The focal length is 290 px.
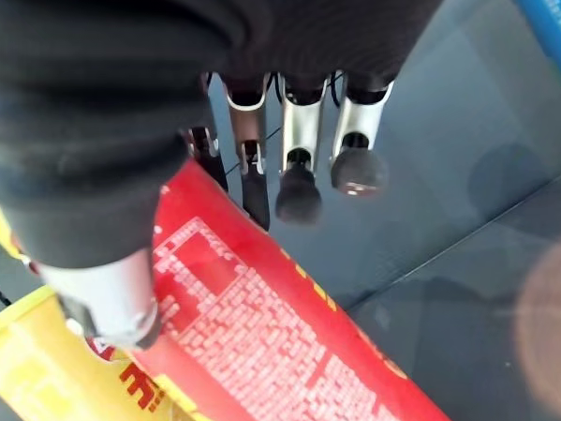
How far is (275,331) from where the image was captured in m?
0.099

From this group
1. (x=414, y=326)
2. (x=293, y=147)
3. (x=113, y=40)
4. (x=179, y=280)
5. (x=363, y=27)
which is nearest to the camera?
(x=113, y=40)

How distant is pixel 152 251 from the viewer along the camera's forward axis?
69 mm

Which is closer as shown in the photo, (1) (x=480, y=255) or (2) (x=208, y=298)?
(2) (x=208, y=298)

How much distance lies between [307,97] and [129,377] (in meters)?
0.184

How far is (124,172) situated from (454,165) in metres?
0.408

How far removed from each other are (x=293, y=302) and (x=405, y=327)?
0.262 meters

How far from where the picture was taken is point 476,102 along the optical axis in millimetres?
360

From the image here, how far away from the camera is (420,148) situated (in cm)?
37.0

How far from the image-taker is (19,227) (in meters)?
0.050

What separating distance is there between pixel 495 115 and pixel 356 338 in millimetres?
376

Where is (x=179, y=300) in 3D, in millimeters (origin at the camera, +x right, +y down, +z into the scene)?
(-33, 29, 94)

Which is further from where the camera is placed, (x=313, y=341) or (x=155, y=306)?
(x=313, y=341)

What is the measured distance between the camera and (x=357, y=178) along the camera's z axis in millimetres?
125

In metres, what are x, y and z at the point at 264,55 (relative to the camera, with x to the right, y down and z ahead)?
(-0.004, -0.034, 0.066)

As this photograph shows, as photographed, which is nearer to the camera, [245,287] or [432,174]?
[245,287]

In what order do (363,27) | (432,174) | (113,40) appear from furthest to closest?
(432,174), (363,27), (113,40)

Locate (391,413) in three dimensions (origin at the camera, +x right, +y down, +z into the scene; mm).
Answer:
(39, 71, 103)

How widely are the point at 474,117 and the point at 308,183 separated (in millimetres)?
323

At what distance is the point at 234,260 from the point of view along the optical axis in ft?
0.332

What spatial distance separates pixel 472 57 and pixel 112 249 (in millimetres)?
422

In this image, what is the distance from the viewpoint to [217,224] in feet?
0.340

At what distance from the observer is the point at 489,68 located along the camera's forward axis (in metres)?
0.351
